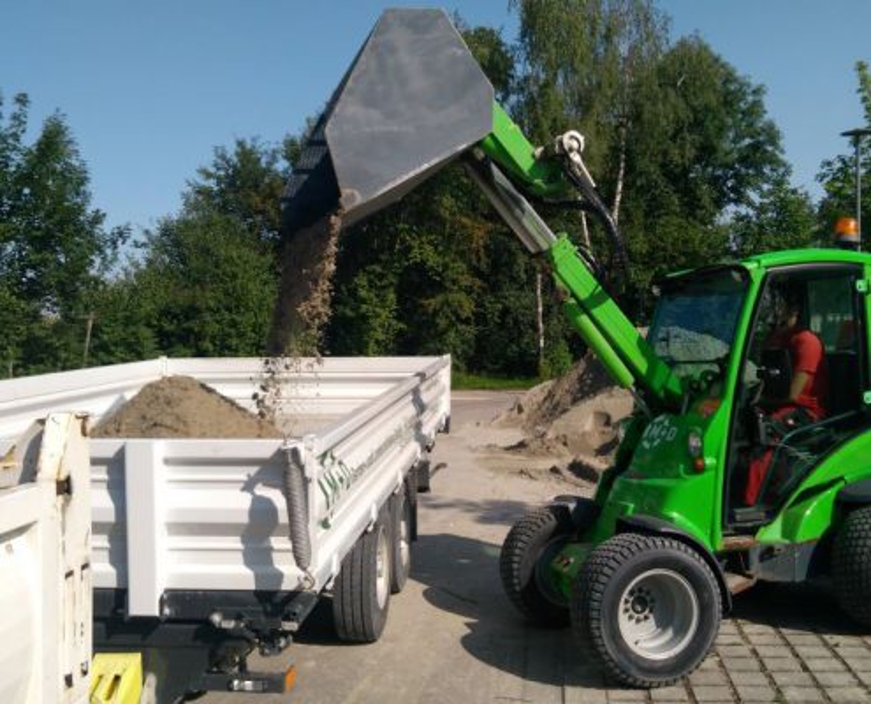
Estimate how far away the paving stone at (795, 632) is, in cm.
553.5
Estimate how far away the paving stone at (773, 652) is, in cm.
520.1
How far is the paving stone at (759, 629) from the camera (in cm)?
560.5
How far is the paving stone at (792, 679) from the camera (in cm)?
478.1
